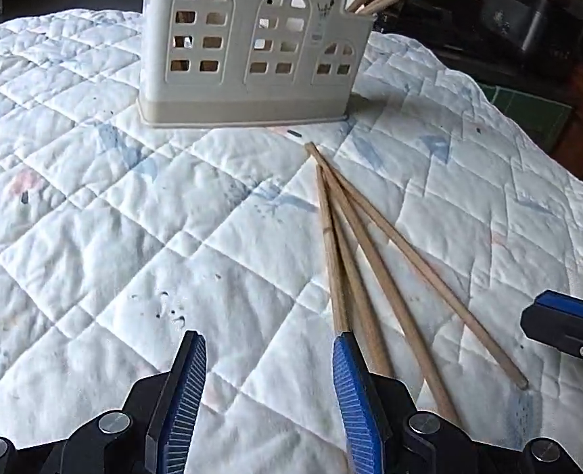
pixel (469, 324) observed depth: 9.0 in
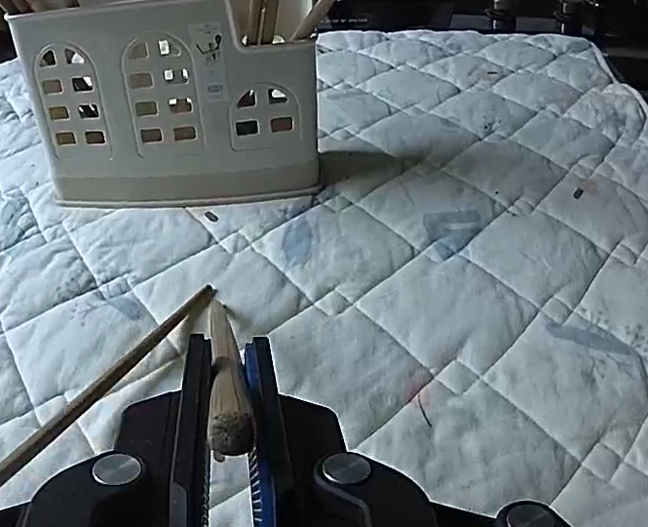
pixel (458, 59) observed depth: 23.2 in
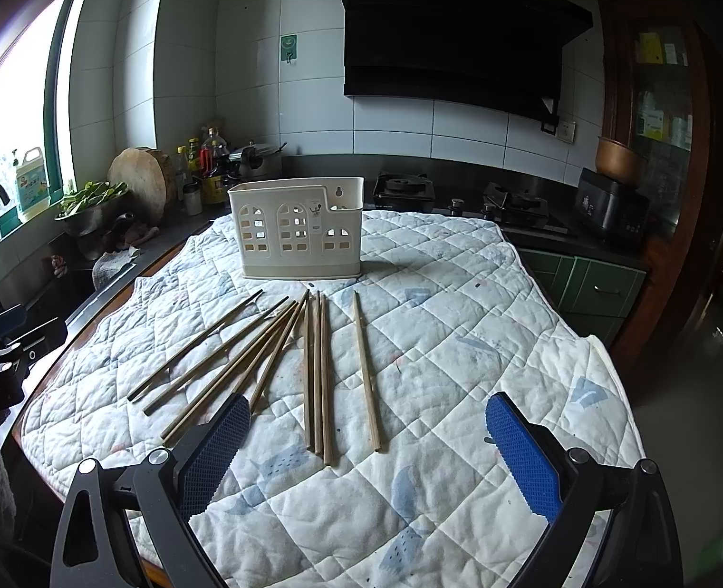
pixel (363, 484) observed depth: 7.3 in
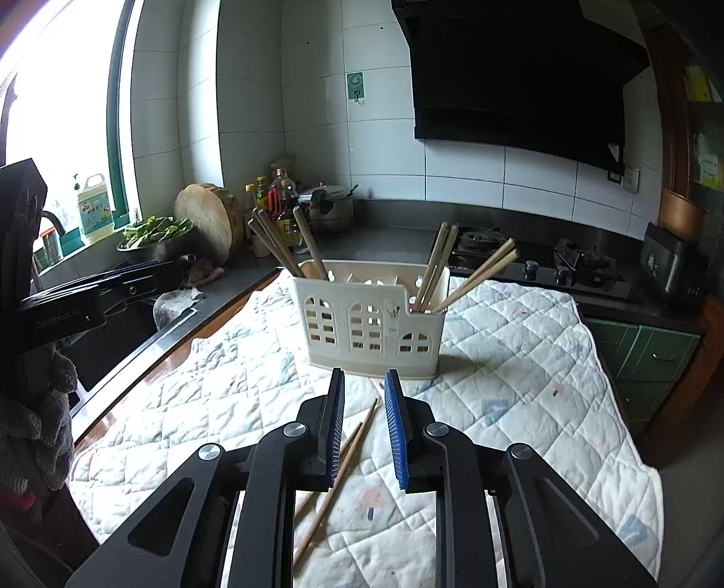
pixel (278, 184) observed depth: 34.1 in
